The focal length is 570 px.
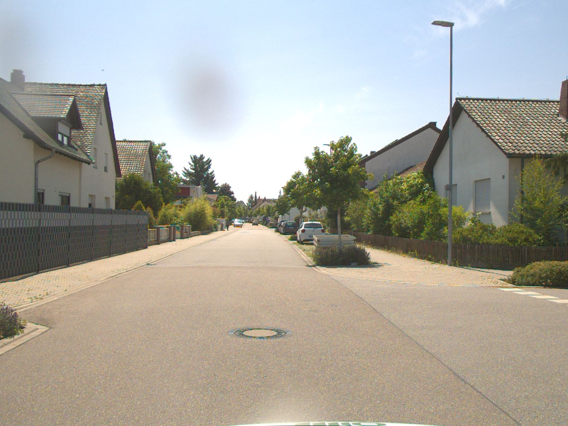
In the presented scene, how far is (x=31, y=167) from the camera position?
79.4ft

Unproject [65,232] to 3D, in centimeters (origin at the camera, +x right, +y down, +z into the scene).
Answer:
(-697, 60, 1869)

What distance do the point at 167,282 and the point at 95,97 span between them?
2314 cm

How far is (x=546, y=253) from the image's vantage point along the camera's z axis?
1769 centimetres

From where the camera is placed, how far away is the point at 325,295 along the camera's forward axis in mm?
11903

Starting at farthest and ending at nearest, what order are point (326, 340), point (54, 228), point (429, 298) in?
point (54, 228), point (429, 298), point (326, 340)

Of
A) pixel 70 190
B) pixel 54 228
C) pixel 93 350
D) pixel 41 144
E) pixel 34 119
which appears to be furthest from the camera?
pixel 70 190

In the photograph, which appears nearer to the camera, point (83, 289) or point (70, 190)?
point (83, 289)

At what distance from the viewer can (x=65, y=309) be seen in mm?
10641

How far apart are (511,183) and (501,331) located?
14572mm

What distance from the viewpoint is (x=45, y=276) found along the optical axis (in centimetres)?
1638

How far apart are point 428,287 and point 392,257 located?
1088cm

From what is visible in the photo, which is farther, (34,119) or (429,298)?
(34,119)

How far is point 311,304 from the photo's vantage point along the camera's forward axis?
10.7 metres

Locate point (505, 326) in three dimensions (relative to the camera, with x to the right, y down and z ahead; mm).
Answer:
(3339, 1633, 8496)

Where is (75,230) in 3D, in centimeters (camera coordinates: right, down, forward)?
(-699, 57, 1956)

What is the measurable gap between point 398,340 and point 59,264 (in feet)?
44.1

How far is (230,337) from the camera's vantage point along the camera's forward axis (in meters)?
7.64

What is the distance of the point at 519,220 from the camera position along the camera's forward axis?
21.3m

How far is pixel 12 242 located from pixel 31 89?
23198mm

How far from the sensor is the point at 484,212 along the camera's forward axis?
2401 centimetres

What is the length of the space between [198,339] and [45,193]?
67.9ft

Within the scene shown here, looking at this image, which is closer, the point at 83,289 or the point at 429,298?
the point at 429,298
